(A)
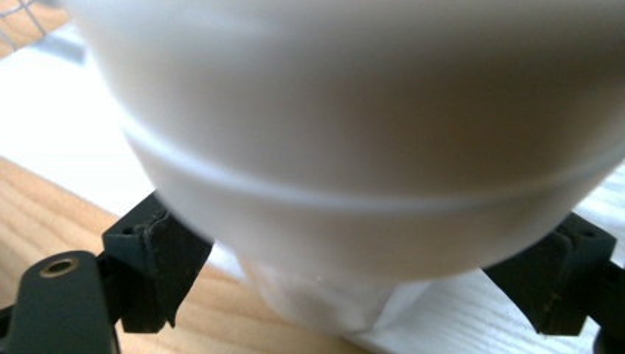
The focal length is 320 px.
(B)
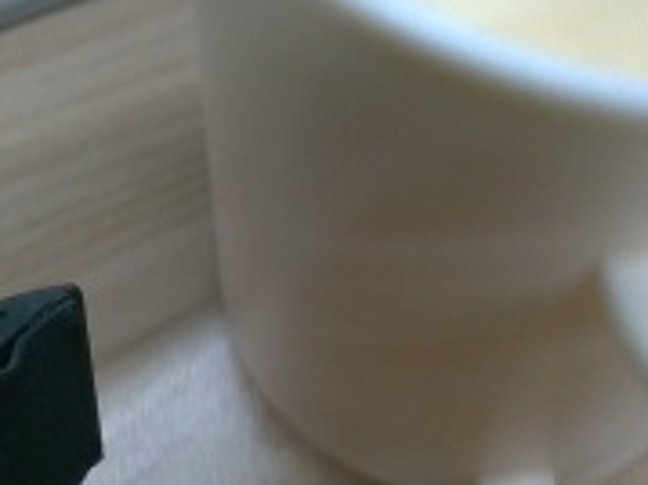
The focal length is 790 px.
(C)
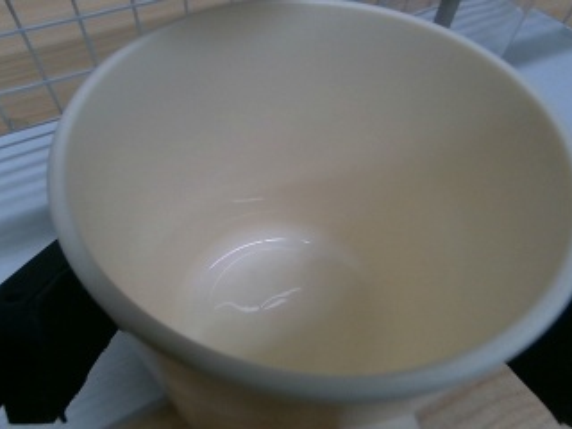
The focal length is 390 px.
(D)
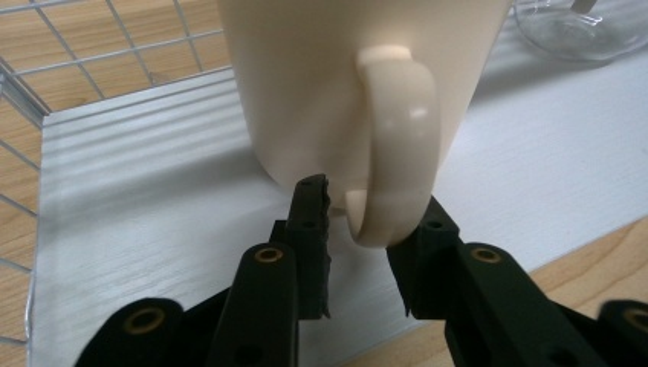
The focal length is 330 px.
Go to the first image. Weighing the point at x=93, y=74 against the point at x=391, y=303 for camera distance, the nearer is the point at x=391, y=303.
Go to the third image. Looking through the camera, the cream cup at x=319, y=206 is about 134 mm away.
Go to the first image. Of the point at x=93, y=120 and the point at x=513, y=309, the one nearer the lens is the point at x=513, y=309.
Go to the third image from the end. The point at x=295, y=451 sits 131 mm from the camera.
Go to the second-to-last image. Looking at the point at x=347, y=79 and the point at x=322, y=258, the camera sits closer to the point at x=347, y=79.
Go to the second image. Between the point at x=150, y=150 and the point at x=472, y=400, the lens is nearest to the point at x=472, y=400.
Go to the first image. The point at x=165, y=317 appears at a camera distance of 72 mm.
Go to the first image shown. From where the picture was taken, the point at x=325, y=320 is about 110 mm away.
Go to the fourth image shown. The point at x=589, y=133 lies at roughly 154 mm from the camera.
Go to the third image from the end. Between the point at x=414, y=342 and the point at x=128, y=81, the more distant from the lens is the point at x=128, y=81.
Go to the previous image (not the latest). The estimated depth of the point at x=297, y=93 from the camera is 103 mm.
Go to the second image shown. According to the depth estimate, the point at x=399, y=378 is 100 mm from the camera.
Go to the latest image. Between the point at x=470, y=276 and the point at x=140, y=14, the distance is 265 mm.
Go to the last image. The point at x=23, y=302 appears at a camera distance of 129 mm.
